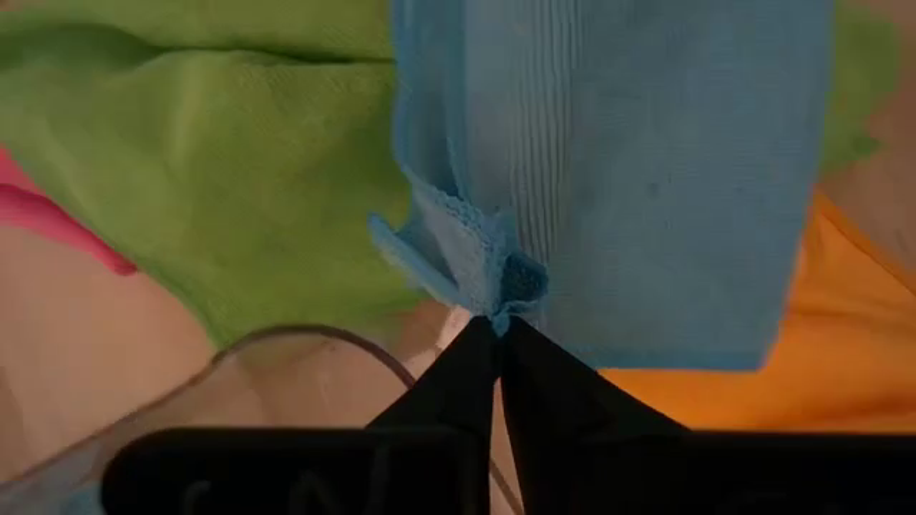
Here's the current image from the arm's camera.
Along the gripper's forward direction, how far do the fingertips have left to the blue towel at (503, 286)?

5 millimeters

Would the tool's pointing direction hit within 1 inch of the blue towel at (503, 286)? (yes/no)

yes

